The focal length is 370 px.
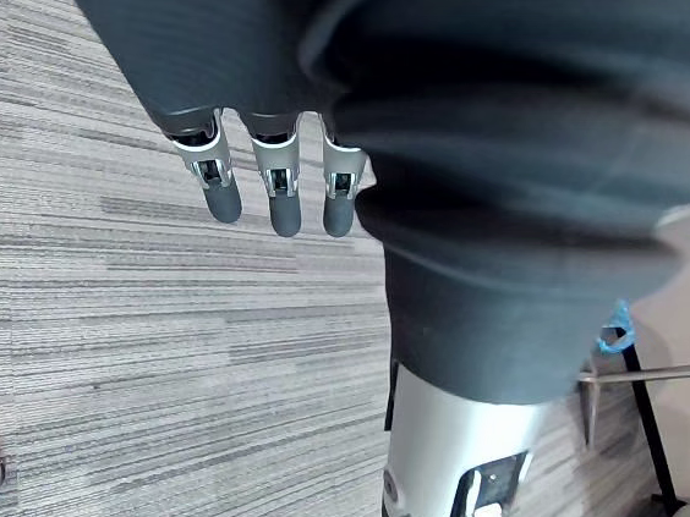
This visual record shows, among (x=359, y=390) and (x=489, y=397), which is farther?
(x=359, y=390)

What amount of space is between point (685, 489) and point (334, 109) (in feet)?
5.57

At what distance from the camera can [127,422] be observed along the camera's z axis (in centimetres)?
50.2

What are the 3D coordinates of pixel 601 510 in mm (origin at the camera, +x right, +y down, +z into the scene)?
(834, 821, 1136)

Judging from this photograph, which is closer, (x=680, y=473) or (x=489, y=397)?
(x=489, y=397)

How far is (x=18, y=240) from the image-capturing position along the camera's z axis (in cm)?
48.8

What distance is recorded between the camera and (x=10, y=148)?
0.51 metres

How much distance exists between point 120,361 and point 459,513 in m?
0.56

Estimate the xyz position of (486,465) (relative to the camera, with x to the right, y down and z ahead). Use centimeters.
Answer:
(3.1, 4.6, 7.9)

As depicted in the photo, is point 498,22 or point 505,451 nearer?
point 498,22

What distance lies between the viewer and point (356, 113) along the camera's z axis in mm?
65

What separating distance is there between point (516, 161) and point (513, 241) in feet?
0.04

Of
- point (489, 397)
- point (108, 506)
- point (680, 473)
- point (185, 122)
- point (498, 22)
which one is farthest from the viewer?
point (680, 473)

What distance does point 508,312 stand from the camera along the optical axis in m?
0.06

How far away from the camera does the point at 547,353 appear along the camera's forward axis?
0.227 feet

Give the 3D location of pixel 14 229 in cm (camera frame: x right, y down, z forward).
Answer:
(-42.4, -3.7, 48.8)

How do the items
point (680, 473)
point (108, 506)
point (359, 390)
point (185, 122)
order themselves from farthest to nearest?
point (680, 473), point (359, 390), point (108, 506), point (185, 122)

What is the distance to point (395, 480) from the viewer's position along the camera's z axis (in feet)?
0.30

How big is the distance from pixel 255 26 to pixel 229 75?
1.6 cm

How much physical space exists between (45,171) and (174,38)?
589mm

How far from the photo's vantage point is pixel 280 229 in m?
0.20

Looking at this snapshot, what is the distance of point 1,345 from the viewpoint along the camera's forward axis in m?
0.45

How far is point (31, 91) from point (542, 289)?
0.71 meters
